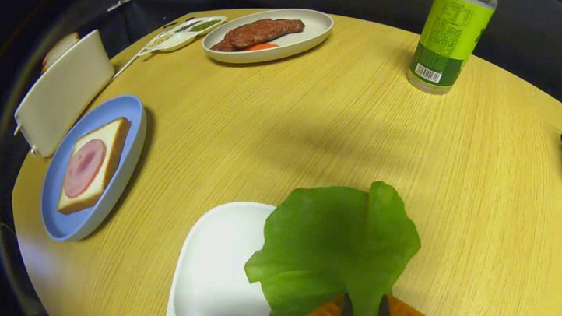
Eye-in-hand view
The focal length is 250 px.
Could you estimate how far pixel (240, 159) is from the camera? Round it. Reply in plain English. 23cm.
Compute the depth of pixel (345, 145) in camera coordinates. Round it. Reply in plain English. 22cm.
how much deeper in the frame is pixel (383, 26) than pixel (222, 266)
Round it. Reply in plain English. Pixel (383, 26) sits 24cm further back.
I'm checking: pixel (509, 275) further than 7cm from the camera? Yes
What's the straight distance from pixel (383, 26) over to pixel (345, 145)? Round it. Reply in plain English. approx 36cm
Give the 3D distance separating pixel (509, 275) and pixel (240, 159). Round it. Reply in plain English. About 26cm.
